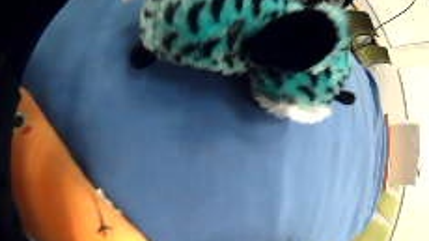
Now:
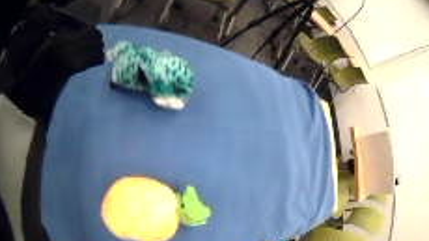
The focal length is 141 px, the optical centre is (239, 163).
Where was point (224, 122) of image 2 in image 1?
[337, 130]
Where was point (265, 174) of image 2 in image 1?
[355, 189]
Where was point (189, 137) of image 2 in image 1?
[311, 162]
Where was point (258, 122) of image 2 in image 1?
[355, 126]
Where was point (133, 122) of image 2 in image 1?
[223, 147]
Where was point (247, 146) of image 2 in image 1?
[349, 161]
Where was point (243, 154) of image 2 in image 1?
[347, 171]
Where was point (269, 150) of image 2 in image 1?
[360, 160]
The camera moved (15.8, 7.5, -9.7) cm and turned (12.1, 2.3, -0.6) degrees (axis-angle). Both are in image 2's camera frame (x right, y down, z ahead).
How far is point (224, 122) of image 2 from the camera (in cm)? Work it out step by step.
In image 1: (337, 130)
Lens distortion: too large to triangulate
Depth by eye ≈ 27.3 cm
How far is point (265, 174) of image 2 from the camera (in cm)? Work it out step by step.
In image 1: (355, 189)
Lens distortion: too large to triangulate
Depth by eye ≈ 31.0 cm
